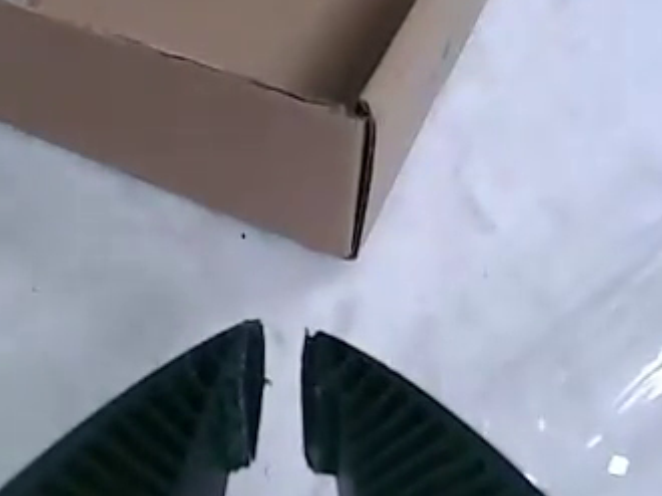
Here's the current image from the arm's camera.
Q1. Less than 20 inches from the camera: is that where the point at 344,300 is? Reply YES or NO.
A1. YES

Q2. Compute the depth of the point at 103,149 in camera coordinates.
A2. 8.1 inches

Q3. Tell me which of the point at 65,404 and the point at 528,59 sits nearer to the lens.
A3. the point at 65,404

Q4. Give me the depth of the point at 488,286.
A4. 8.0 inches

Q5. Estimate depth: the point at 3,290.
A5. 7.7 inches

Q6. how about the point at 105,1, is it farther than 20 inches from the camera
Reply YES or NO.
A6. NO

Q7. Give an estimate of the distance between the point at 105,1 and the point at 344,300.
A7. 4.3 inches

